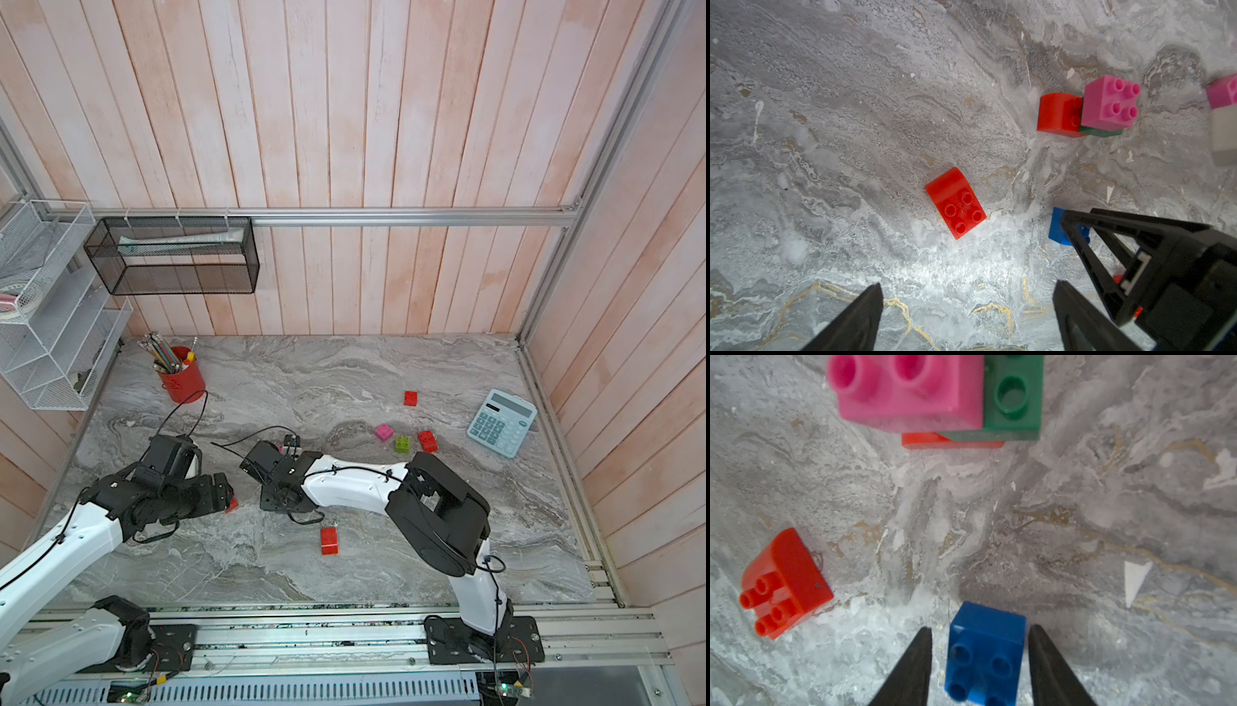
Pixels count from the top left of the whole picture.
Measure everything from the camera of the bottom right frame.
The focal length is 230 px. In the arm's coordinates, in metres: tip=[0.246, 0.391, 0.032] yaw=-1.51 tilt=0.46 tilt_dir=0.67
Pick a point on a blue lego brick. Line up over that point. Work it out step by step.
Blue lego brick: pixel (983, 659)
Going straight down, the gripper lands at: (984, 639)
Gap right in the picture ~ 0.003 m
Gap up in the picture ~ -0.002 m
Picture right, in the arm's axes = (cos(yaw), sin(yaw)) = (cos(-1.51), sin(-1.51)) = (0.061, -0.998)
Picture up, in the arm's axes = (-sin(yaw), cos(yaw)) = (0.998, 0.061)
Move = gap right * picture right + gap up * picture up = 0.003 * (0.061, -0.998) + (-0.002) * (0.998, 0.061) = (-0.002, -0.003) m
Goal = tip + move = (0.246, 0.391) + (-0.002, -0.003) = (0.244, 0.388) m
Distance to move = sqrt((-0.002)**2 + (-0.003)**2) = 0.004 m
Lined up before moving (within 0.02 m)? 0.004 < 0.02, so yes
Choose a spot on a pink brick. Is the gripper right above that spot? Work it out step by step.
Pink brick: pixel (909, 367)
Going straight down, the gripper lands at: (984, 639)
Gap right in the picture ~ -0.006 m
Gap up in the picture ~ 0.085 m
Picture right, in the arm's axes = (cos(yaw), sin(yaw)) = (cos(-1.51), sin(-1.51)) = (0.061, -0.998)
Picture up, in the arm's axes = (-sin(yaw), cos(yaw)) = (0.998, 0.061)
Move = gap right * picture right + gap up * picture up = -0.006 * (0.061, -0.998) + 0.085 * (0.998, 0.061) = (0.084, 0.011) m
Goal = tip + move = (0.246, 0.391) + (0.084, 0.011) = (0.330, 0.402) m
Distance to move = sqrt(0.084**2 + 0.011**2) = 0.085 m
Lined up (within 0.02 m)? 0.085 >= 0.02, so no
